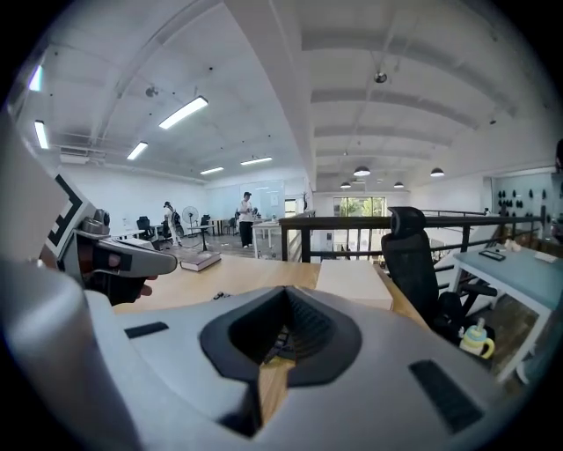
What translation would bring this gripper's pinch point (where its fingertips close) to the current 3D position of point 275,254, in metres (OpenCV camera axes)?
(-0.226, 0.677, 2.624)

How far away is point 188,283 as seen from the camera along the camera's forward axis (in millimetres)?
503

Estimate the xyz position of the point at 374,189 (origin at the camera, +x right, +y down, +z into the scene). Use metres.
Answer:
(4.877, -1.664, 6.472)

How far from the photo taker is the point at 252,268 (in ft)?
2.335

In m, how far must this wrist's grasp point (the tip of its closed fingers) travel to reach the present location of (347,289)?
0.377

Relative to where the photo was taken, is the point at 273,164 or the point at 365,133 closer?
the point at 365,133

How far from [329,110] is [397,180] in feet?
19.311

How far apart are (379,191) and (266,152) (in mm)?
6349

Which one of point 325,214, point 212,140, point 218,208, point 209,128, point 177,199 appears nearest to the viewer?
point 209,128

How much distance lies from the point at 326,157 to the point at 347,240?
17.674ft

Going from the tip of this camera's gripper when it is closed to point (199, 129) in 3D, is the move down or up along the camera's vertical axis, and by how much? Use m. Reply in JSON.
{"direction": "up", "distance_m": 2.791}

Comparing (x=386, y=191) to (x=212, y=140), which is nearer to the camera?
(x=212, y=140)

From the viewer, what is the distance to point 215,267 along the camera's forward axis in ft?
2.301

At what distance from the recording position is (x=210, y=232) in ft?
18.874

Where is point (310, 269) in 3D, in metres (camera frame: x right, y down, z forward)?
(0.126, 0.272, 0.681)

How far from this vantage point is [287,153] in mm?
5378

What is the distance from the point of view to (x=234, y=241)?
447.9 cm

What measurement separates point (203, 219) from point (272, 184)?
3.669 meters

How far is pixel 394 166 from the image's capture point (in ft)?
17.724

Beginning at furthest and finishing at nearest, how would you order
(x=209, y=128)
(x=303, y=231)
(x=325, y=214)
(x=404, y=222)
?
(x=325, y=214), (x=209, y=128), (x=303, y=231), (x=404, y=222)

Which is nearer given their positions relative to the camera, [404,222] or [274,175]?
[404,222]

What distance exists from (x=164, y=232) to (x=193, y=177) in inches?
109.10

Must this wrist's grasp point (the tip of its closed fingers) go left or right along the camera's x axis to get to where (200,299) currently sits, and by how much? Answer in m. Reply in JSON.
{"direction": "left", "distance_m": 0.321}

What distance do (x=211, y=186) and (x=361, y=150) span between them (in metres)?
7.170

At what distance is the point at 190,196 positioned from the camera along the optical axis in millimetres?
5305

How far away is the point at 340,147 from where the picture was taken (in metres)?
4.664

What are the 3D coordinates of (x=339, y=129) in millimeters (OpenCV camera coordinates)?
(1760, -2971, 3696)
